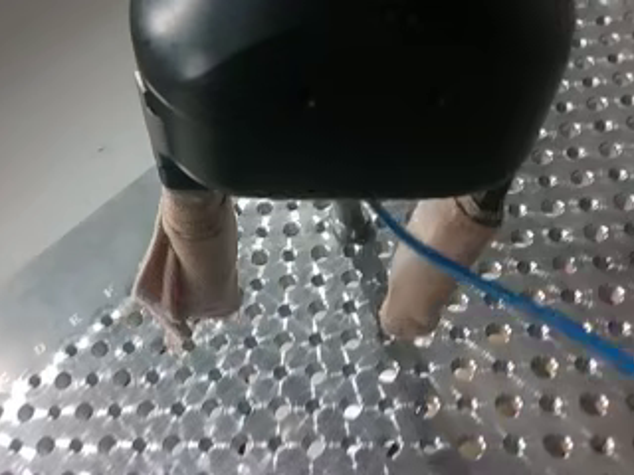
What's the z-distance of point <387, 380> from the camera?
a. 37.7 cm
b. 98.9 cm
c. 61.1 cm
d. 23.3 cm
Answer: d.
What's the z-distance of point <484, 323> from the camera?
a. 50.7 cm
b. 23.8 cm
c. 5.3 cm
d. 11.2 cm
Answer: b.
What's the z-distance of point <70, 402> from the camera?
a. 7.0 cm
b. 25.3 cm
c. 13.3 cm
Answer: b.
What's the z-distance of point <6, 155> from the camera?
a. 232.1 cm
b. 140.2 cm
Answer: b.
